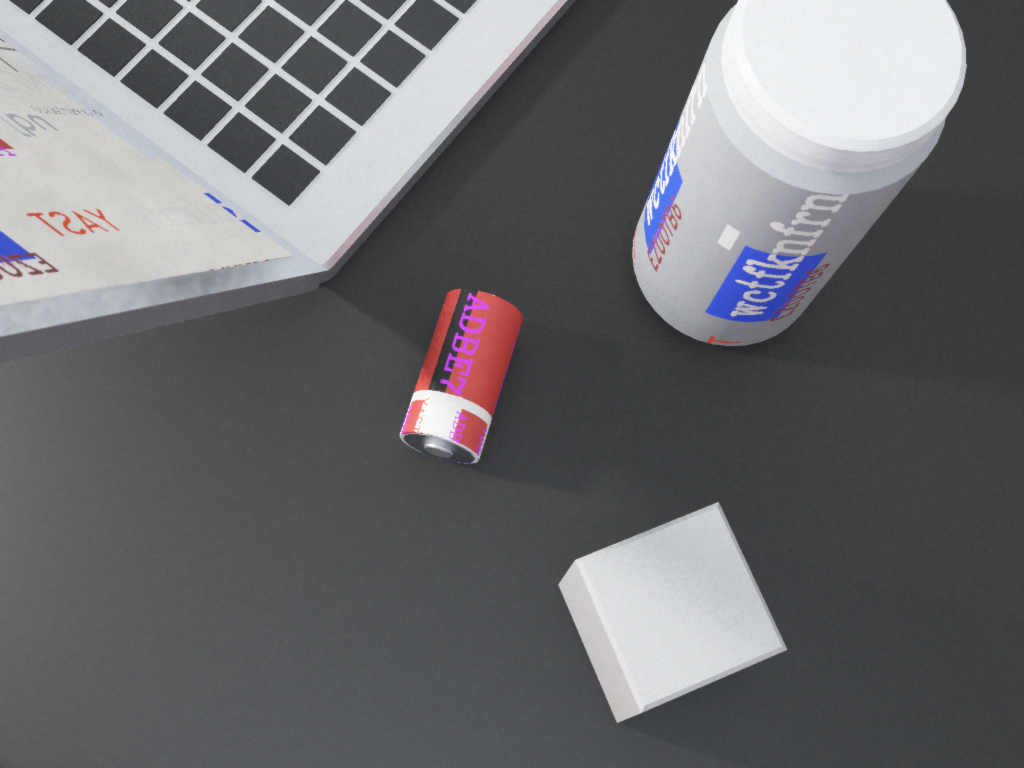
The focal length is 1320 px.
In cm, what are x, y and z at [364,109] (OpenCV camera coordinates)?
(-5.0, -9.3, 44.9)

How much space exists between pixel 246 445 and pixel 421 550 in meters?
0.065

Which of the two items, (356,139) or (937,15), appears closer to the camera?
(937,15)

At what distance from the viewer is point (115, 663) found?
0.399 meters

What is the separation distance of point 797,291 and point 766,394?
5.4 centimetres

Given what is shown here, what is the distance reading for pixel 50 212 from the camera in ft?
1.113

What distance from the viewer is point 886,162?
325mm

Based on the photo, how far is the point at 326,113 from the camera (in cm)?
44.7

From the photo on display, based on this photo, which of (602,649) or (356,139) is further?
(356,139)

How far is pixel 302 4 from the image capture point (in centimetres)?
45.9

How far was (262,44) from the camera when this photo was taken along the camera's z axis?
45.3cm

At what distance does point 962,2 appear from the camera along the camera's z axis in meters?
0.497

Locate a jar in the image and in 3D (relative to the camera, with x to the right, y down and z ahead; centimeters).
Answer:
(791, 156), at (6.9, -5.6, 32.5)

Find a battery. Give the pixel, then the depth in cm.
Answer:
[462,376], 40.9 cm

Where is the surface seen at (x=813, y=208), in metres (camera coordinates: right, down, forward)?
(0.077, -0.045, 0.340)

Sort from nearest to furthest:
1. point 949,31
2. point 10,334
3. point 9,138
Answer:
point 10,334 → point 949,31 → point 9,138

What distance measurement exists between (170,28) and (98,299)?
174 mm

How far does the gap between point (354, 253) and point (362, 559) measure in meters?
0.104

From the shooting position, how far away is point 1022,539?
434 mm
